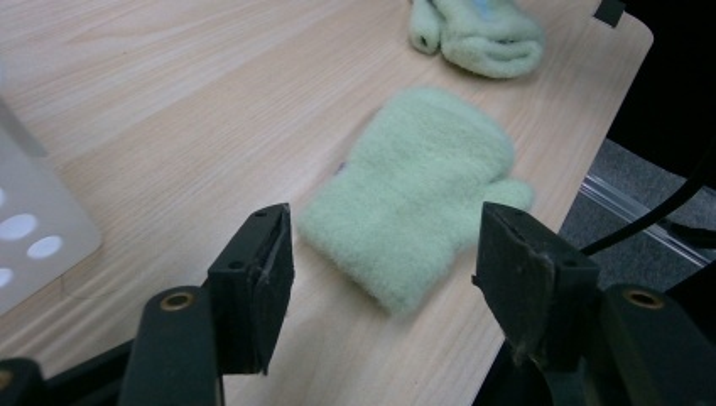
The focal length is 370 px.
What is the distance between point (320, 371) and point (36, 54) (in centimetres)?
20.8

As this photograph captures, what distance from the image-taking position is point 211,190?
0.163 metres

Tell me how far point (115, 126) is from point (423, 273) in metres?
0.155

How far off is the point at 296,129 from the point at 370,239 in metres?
0.080

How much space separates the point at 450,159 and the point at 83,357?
0.157 metres

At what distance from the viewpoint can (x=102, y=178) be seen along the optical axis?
0.156 metres

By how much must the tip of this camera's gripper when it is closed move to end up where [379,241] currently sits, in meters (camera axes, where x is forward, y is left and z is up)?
(0.028, 0.002, -0.007)

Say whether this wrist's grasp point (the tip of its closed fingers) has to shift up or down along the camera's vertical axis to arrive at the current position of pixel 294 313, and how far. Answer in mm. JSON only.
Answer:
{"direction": "down", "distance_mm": 35}

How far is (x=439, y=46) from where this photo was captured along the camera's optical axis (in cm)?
24.6

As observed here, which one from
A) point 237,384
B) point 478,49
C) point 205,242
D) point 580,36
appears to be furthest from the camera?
point 580,36

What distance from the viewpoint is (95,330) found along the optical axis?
0.416ft

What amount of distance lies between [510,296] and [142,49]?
219 mm

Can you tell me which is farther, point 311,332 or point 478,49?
point 478,49

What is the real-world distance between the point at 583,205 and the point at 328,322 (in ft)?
3.445

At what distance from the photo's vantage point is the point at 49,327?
0.409ft

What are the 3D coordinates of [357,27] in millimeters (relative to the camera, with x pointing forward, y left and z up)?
(243, 1, 117)

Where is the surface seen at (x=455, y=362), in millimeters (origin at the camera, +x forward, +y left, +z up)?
(143, -38, -62)

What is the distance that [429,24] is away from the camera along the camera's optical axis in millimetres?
240

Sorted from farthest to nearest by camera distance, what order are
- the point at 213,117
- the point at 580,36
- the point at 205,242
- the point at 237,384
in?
the point at 580,36 > the point at 213,117 > the point at 205,242 > the point at 237,384

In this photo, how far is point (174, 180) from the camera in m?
0.162

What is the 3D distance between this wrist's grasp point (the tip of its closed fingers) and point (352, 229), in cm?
3.0

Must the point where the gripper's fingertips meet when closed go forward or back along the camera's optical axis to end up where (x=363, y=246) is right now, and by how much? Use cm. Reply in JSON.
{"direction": "forward", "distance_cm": 2.6}

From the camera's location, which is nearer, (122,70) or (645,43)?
(122,70)

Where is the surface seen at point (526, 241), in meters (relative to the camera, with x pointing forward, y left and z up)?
(0.079, -0.036, -0.008)

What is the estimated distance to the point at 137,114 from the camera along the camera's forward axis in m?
0.177

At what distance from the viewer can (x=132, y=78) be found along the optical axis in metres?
0.188

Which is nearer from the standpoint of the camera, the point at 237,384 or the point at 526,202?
the point at 237,384
